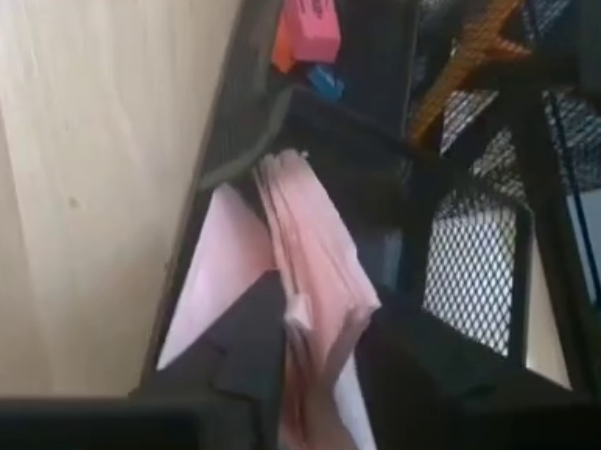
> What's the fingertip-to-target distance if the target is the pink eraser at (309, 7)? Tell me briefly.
Roughly 0.12 m.
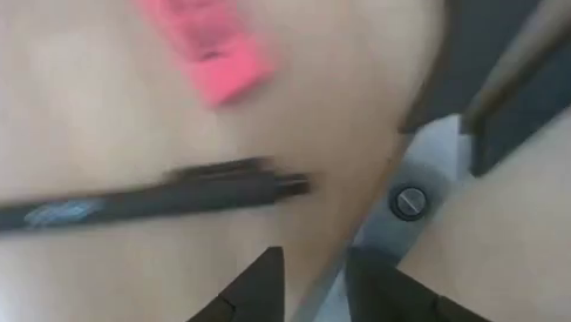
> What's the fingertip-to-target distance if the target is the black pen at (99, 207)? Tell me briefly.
Roughly 0.06 m.
